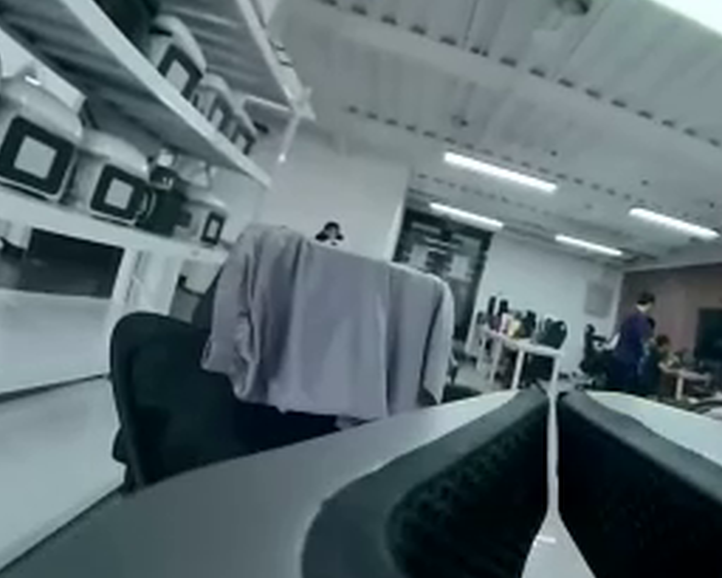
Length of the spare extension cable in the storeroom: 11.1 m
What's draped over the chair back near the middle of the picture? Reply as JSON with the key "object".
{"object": "grey garment"}
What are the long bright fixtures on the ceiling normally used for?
They're used to light up the room.
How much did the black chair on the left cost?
Can't tell from the photo.
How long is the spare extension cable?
The spare extension cable is 11.1 m long.
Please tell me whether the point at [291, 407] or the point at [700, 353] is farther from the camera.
point at [700, 353]
